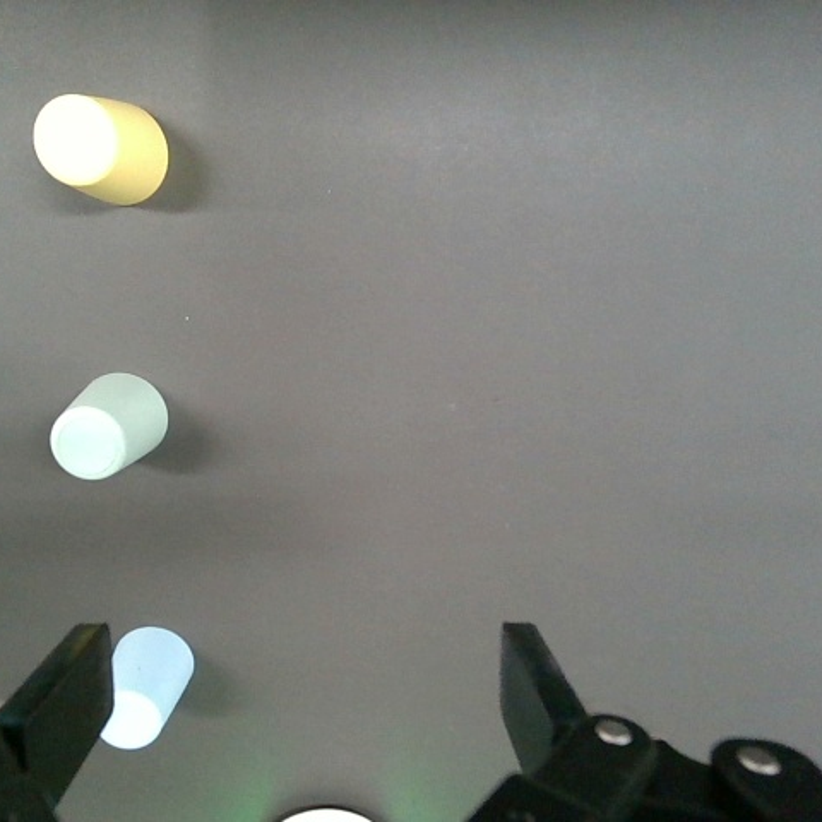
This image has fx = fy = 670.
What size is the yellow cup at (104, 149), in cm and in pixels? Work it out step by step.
Actual size ≈ 10.1 cm
Edges: (34, 131), (167, 165)
Size in the image = √((167 − 34)² + (165 − 131)²) = 137 px
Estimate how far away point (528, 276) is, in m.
0.54
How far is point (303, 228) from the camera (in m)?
0.53
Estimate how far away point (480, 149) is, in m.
0.51
